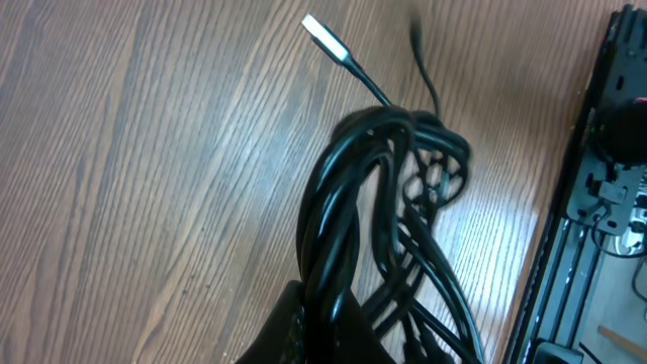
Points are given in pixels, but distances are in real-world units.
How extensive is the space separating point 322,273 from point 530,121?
38.0 cm

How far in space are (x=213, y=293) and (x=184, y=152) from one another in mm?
148

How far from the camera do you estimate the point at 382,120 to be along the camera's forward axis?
0.361 ft

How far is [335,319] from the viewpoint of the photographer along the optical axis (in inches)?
2.92

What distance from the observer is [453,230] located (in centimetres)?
35.6

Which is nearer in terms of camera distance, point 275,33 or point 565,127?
point 275,33

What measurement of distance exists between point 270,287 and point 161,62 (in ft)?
0.849

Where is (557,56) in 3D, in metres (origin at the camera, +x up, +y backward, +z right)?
(0.145, -0.373, 0.267)

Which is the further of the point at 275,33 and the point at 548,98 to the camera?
the point at 548,98

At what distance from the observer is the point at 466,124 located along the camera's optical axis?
1.185 ft

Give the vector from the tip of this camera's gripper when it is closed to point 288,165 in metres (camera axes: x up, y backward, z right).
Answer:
(0.052, -0.249, -0.037)

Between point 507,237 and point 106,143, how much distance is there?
1.430 ft

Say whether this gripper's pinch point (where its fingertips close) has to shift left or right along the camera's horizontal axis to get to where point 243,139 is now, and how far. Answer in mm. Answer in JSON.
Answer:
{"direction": "left", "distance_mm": 84}

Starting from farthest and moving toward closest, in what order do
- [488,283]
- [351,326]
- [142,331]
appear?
[488,283], [142,331], [351,326]

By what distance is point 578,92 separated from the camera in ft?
1.225

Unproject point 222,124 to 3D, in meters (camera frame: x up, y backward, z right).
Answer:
(0.060, -0.340, -0.105)

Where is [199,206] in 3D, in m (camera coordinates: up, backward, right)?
(-0.025, -0.335, -0.128)

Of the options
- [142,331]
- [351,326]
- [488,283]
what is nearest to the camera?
[351,326]

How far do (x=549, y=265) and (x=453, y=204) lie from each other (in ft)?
0.392

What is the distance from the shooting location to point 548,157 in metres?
0.368

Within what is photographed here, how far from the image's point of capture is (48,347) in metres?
0.319

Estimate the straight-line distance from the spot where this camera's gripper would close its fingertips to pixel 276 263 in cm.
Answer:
25.4

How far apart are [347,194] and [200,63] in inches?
12.34

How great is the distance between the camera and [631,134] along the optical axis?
30.5 centimetres

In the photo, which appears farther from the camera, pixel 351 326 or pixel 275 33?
pixel 275 33

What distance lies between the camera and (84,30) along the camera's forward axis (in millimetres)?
332

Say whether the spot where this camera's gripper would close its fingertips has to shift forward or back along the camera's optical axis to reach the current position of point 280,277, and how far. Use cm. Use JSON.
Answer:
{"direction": "forward", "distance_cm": 24.4}
